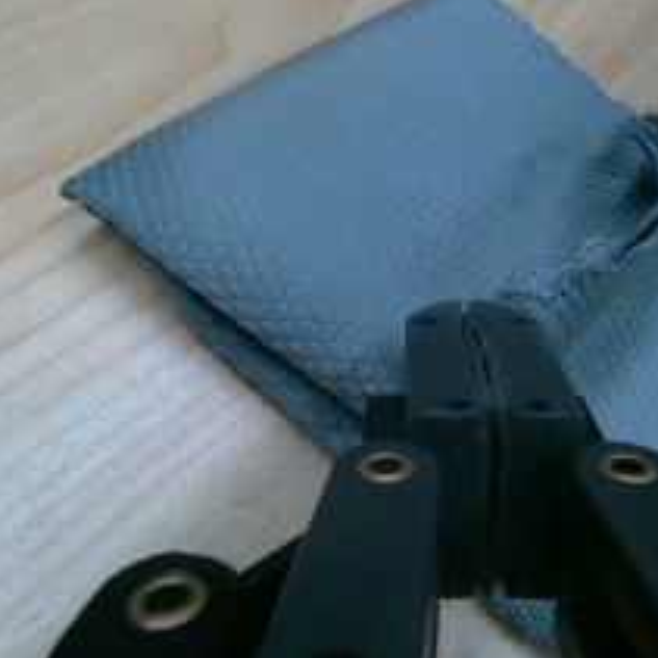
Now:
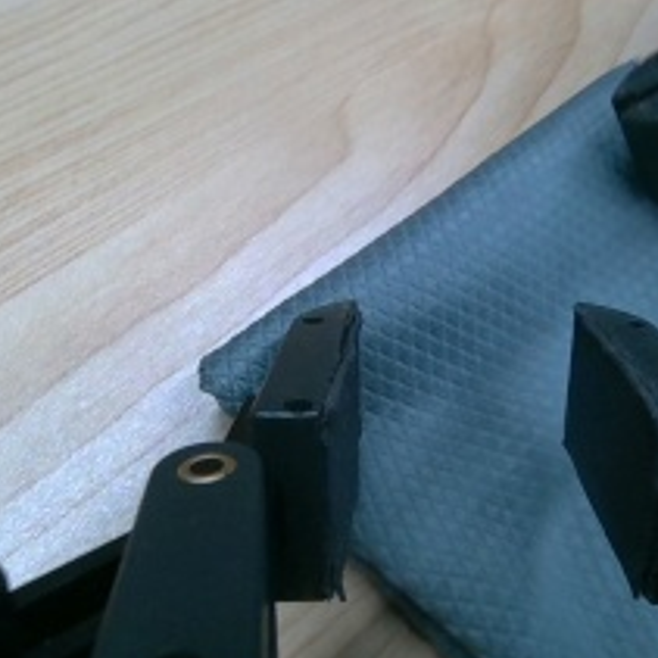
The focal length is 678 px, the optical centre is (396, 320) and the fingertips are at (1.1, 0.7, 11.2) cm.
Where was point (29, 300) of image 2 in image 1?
out of view
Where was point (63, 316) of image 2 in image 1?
out of view
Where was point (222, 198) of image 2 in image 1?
[112, 88]
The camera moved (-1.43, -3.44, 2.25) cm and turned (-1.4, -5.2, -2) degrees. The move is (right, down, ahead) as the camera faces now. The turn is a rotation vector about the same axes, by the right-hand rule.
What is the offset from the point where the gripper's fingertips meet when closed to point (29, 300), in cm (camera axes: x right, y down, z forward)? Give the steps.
In image 1: out of view, so can't triangulate
Depth by eye ≈ 11.8 cm
Right of the camera = (x - centre x) · depth / focal length = (29 - 396) · 11.8 / 678 = -6.4 cm
Down from the camera = (y - centre y) · depth / focal length = (300 - 320) · 11.8 / 678 = -0.3 cm
Offset = (right, down, depth) - fingertips = (-6.4, -0.3, 11.8) - (1.1, 0.7, 11.2) = (-7.5, -1.0, 0.6) cm
If I closed now, would that point be between the fingertips? no
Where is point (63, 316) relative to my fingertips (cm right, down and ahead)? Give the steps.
In image 1: out of view, so can't triangulate
Depth by eye ≈ 11.8 cm
Right of the camera = (x - centre x) · depth / focal length = (63 - 396) · 11.8 / 678 = -5.8 cm
Down from the camera = (y - centre y) · depth / focal length = (316 - 320) · 11.8 / 678 = -0.1 cm
Offset = (right, down, depth) - fingertips = (-5.8, -0.1, 11.8) - (1.1, 0.7, 11.2) = (-6.9, -0.8, 0.6) cm
If I closed now, would that point be between the fingertips? no
